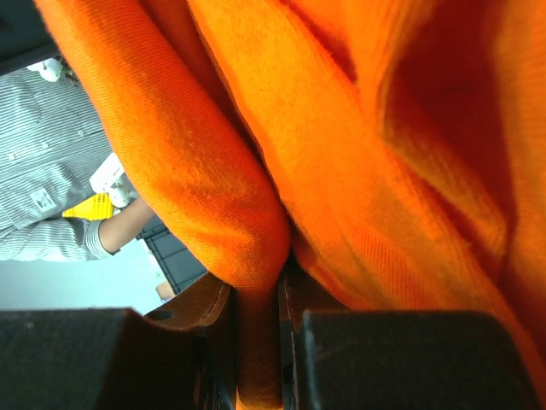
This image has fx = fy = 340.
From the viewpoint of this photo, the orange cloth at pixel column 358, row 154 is 7.9 centimeters away.
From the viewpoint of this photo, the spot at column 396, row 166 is 7.6 centimeters away.
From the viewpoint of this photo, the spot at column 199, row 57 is 9.3 centimeters away.
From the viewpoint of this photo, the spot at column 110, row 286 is 278.1 centimeters away.
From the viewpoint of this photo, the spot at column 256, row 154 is 10.0 centimeters away.
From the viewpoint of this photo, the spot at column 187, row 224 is 9.3 centimeters away.
